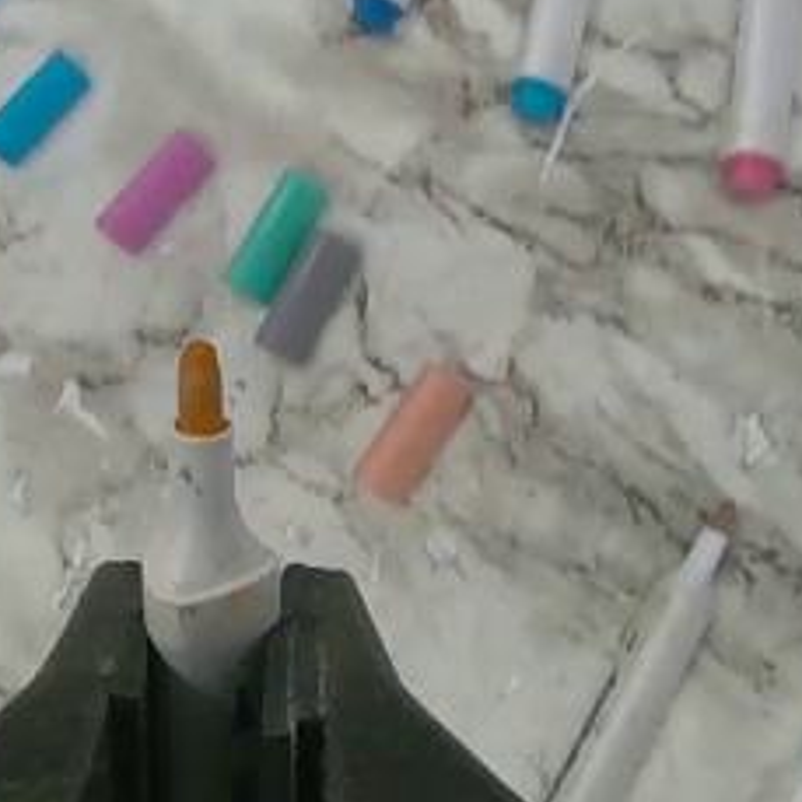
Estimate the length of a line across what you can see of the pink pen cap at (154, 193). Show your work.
Real span ≈ 3.2 cm
Opposite edges: (115, 239), (202, 138)
Span in the image = √((202 - 115)² + (239 - 138)²) = 133 px
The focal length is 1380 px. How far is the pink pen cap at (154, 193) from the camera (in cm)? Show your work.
Depth = focal length × real span / span in the image = 1380 × 3.2 / 133 = 33.2 cm
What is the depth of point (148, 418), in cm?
33.1
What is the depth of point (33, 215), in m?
0.351
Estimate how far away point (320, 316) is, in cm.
31.3
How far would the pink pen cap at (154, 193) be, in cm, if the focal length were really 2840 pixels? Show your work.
Depth = focal length × real span / span in the image = 2840 × 3.2 / 133 = 68.3 cm
